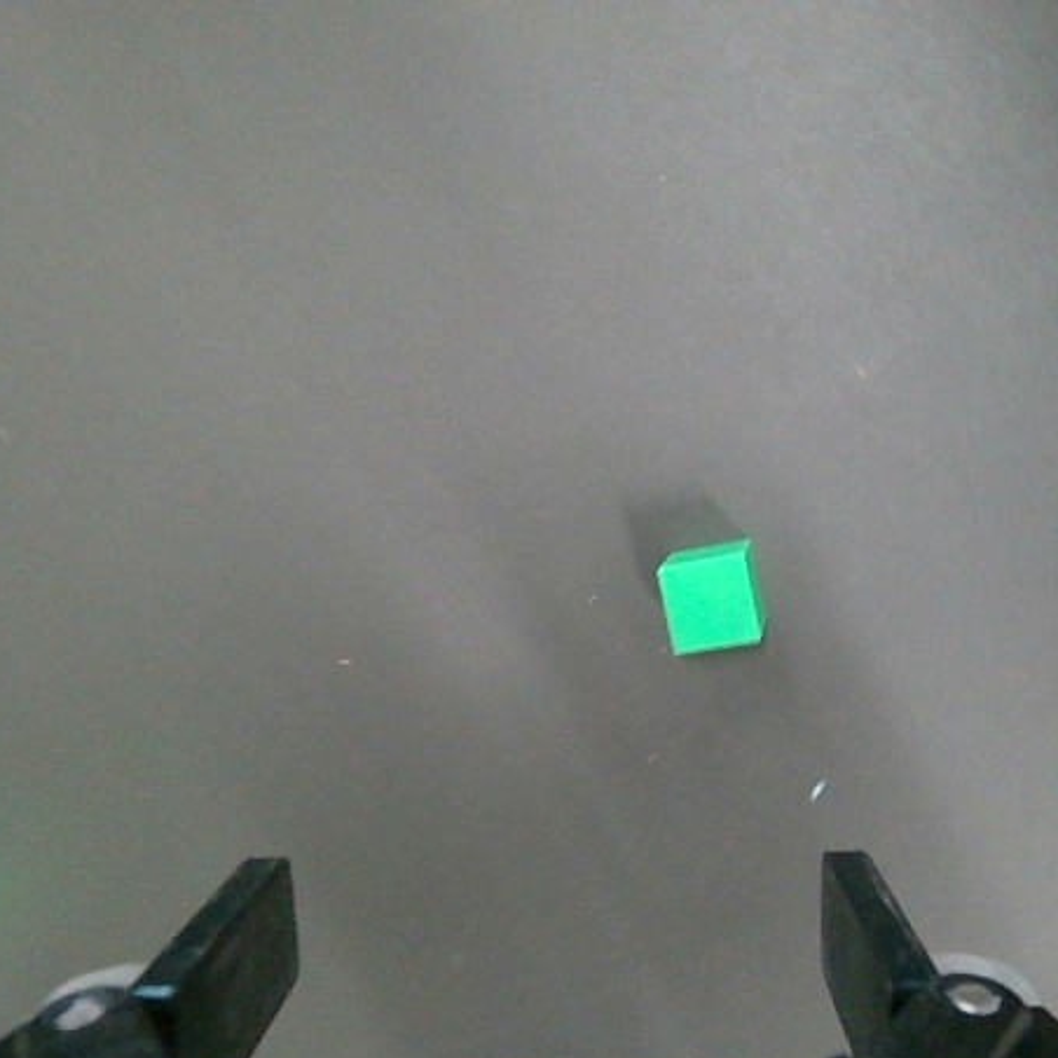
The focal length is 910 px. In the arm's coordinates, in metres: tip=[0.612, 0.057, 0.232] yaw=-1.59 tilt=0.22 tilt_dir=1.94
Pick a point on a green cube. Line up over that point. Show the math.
Green cube: pixel (712, 586)
Where the gripper would land: (695, 642)
Error right in the picture ~ 0.007 m
Error up in the picture ~ 0.022 m
Picture right, in the arm's axes = (cos(yaw), sin(yaw)) = (cos(-1.59), sin(-1.59)) = (-0.019, -1.000)
Picture up, in the arm's axes = (-sin(yaw), cos(yaw)) = (1.000, -0.019)
Move = error right * picture right + error up * picture up = 0.007 * (-0.019, -1.000) + 0.022 * (1.000, -0.019) = (0.022, -0.007) m
Goal = tip + move = (0.612, 0.057) + (0.022, -0.007) = (0.634, 0.050) m
Distance to move = sqrt(0.022**2 + (-0.007)**2) = 0.023 m
Lined up before the move (within 0.02 m)? 0.023 >= 0.02, so no
